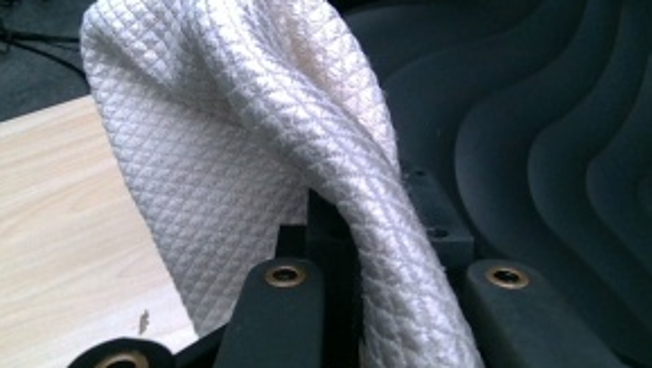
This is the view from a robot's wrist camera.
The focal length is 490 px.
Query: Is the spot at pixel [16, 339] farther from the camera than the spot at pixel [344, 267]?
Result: yes
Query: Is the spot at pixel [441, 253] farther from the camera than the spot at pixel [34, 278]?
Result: no
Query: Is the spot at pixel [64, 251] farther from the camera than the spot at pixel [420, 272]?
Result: yes
